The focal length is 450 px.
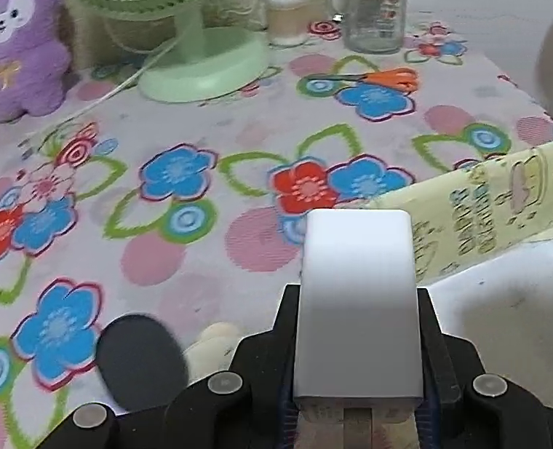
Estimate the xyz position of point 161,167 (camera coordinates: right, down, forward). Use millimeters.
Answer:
(-110, -53, 416)

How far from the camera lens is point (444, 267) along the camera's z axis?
0.27 metres

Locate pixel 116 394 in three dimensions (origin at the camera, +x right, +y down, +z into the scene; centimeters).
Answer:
(-10.0, 10.4, 24.9)

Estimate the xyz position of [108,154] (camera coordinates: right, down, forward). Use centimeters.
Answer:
(-17.7, -6.8, 43.9)

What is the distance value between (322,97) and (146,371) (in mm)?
333

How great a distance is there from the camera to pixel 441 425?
0.235ft

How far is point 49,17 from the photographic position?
0.47 meters

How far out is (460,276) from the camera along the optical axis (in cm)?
28.1

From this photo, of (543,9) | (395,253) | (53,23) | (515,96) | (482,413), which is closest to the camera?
(482,413)

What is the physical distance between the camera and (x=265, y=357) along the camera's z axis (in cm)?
9.1

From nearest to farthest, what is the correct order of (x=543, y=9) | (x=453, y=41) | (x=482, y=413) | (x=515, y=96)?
(x=482, y=413) → (x=515, y=96) → (x=453, y=41) → (x=543, y=9)

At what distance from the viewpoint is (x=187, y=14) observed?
47.3 centimetres

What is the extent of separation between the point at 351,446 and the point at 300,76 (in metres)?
0.47

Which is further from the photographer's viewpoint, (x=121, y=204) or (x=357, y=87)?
(x=357, y=87)

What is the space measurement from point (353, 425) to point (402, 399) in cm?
1.2

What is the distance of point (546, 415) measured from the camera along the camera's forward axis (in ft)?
0.21

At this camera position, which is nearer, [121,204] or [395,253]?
[395,253]

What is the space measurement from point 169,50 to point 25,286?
349 millimetres

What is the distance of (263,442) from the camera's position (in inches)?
2.85

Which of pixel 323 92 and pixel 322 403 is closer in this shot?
pixel 322 403

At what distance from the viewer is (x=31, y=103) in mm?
506

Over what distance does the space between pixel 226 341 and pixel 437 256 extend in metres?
0.14

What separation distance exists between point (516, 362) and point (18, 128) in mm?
595
